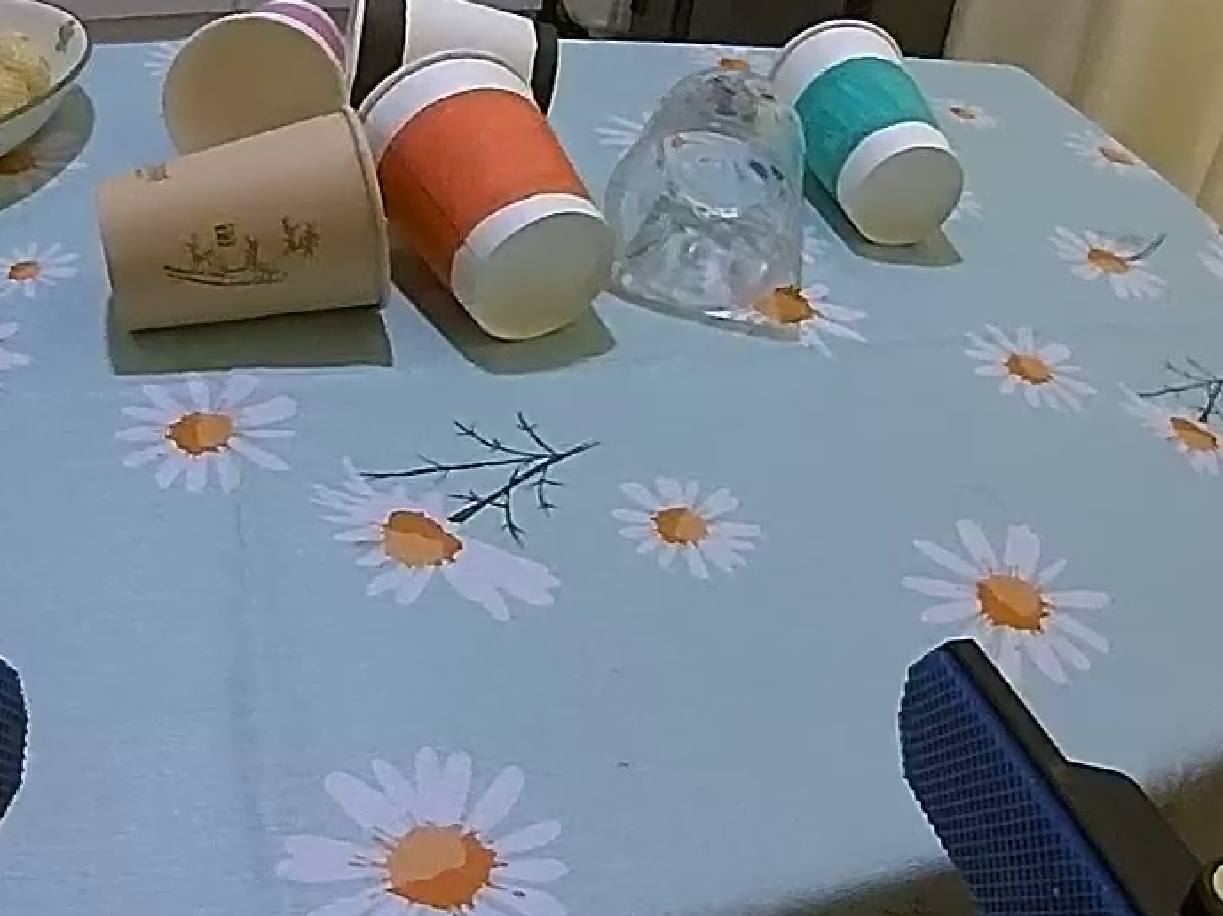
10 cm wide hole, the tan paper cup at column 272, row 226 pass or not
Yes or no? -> Yes.
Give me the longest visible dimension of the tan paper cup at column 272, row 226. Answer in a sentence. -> Taking its longest dimension, the tan paper cup at column 272, row 226 measures about 8.8 cm.
